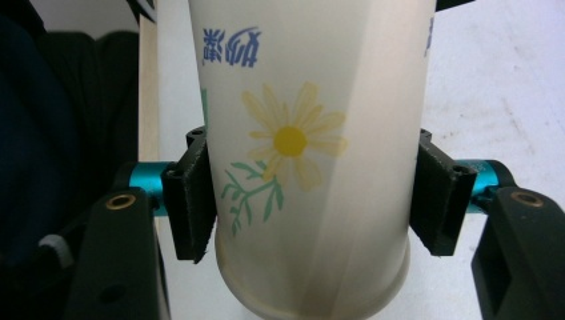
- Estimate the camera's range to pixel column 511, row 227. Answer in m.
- About 0.062 metres.
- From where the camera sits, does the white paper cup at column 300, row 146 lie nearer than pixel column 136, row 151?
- yes
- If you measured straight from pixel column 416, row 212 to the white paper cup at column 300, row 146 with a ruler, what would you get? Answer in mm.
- approx 52 millimetres
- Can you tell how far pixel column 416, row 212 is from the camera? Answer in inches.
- The depth is 3.7 inches.
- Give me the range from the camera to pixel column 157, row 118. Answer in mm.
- It's roughly 194 millimetres from the lens.
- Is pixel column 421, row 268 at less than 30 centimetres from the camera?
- yes
